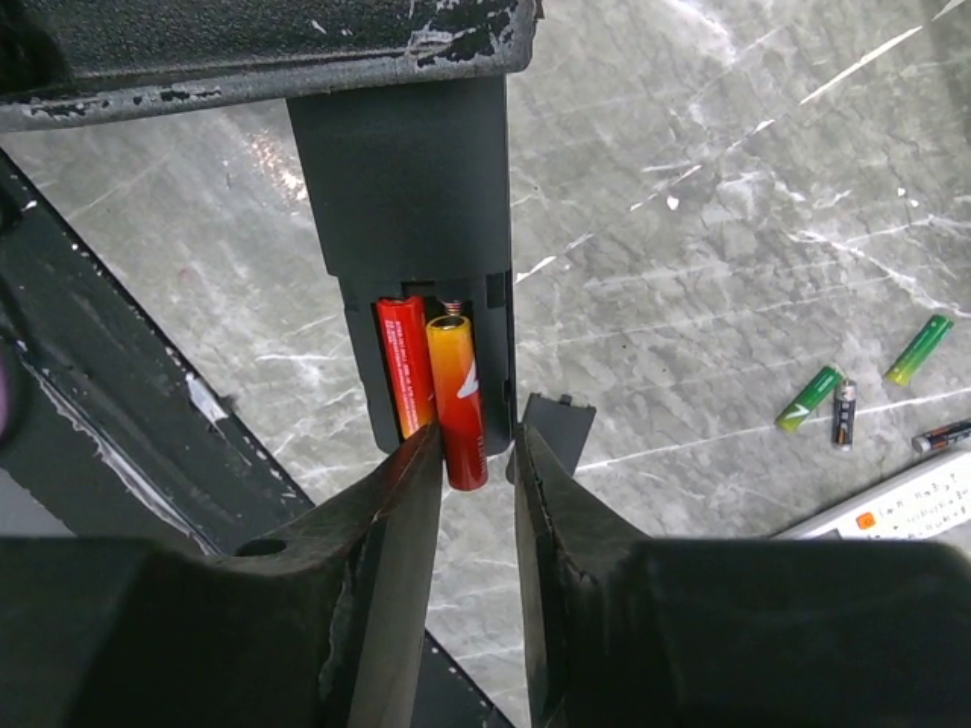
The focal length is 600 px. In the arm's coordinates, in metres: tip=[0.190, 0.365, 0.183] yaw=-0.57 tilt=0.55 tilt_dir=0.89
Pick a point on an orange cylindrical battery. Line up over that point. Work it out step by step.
Orange cylindrical battery: pixel (458, 395)
Going straight down, the gripper lands at: (475, 434)
Offset right in the picture ≈ -0.003 m
Offset up in the picture ≈ 0.014 m
Picture right, in the arm's axes = (cos(yaw), sin(yaw)) = (cos(-0.57), sin(-0.57)) = (0.842, -0.540)
Picture up, in the arm's axes = (-sin(yaw), cos(yaw)) = (0.540, 0.842)
Move = offset right × picture right + offset up × picture up = -0.003 × (0.842, -0.540) + 0.014 × (0.540, 0.842) = (0.005, 0.013) m
Goal = tip + move = (0.190, 0.365) + (0.005, 0.013) = (0.195, 0.378) m
Length of the move = √(0.005² + 0.013²) = 0.014 m
Already lined up (within 0.02 m)? 0.014 < 0.02, so yes
